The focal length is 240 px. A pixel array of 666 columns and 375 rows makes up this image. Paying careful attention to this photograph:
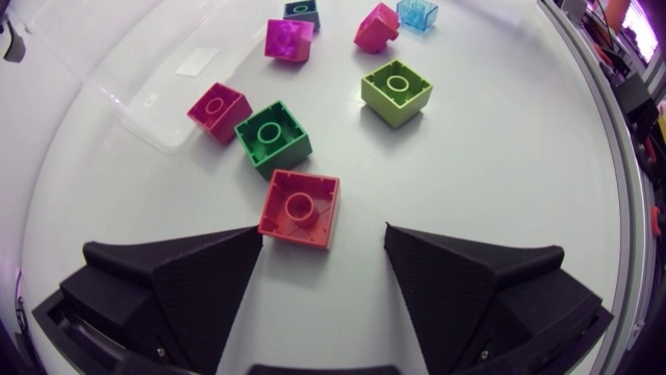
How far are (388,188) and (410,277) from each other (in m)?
0.05

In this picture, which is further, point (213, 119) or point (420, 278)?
point (213, 119)

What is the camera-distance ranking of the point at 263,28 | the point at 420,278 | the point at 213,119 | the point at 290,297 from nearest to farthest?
the point at 420,278
the point at 290,297
the point at 213,119
the point at 263,28

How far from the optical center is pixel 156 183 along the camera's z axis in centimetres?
14.4

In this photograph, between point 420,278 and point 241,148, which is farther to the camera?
point 241,148

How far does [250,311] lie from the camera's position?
10.4 cm

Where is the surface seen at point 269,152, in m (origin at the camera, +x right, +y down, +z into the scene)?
(-0.029, -0.009, 0.125)

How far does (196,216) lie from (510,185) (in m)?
0.20

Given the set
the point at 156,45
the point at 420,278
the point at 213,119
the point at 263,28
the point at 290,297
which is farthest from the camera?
the point at 156,45

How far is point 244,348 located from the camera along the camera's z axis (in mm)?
95

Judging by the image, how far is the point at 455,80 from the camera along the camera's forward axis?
0.504 feet

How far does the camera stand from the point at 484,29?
0.19m

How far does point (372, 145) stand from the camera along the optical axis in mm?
137

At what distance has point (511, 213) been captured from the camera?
0.11 metres

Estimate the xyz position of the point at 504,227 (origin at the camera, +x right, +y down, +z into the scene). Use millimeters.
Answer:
(106, 34, 106)

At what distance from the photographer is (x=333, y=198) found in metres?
0.11

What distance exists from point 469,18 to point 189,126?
1.035ft

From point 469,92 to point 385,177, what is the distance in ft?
0.33

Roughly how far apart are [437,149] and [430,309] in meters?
0.10

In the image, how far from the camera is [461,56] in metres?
0.17

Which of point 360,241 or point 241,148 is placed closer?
point 360,241

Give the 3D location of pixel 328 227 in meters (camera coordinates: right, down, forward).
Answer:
(0.002, 0.025, 0.102)

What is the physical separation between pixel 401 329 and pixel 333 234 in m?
0.06
